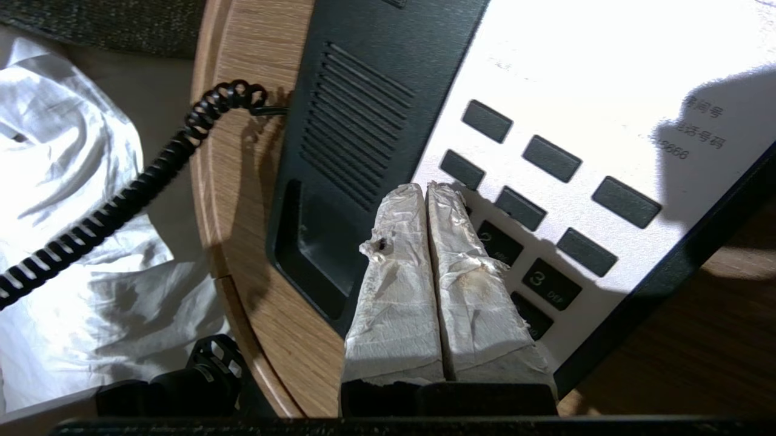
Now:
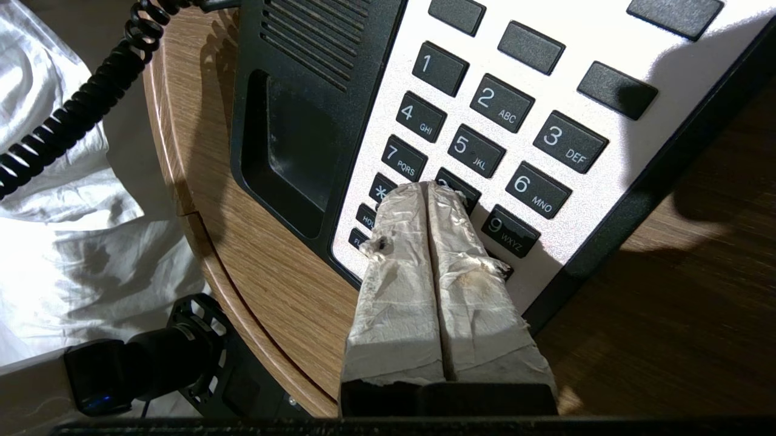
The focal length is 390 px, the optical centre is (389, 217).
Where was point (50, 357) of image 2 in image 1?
[83, 396]
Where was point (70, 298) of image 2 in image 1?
[99, 335]
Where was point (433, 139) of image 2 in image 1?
hidden
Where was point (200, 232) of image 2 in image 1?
[232, 294]
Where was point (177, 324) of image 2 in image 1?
[198, 365]
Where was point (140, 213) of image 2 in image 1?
[170, 257]
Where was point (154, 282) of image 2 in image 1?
[177, 320]
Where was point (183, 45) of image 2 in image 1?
[228, 132]
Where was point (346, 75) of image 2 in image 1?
[372, 196]
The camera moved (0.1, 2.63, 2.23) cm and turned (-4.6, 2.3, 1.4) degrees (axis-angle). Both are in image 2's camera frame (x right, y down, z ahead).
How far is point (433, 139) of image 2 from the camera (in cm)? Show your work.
Match in image 1: hidden, so can't triangulate
Estimated depth ~ 11.5 cm
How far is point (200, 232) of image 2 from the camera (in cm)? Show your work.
Match in image 1: (232, 294)
Lens distortion: small
Corrected for the turn = (232, 294) rotated by (4.6, -2.3, -1.4) degrees = (217, 267)
Parallax in y = 267 - 232 = 35 px
Pixels from centre = 267 - 217 = 50 px
Depth = (focal length * move down - pixels from centre * move ahead) / parallax = (390 * 2.63 - 50 * 2.23) / 35 = (1025.7 - 111.5) / 35 = 914.2 / 35 = 26.1 cm
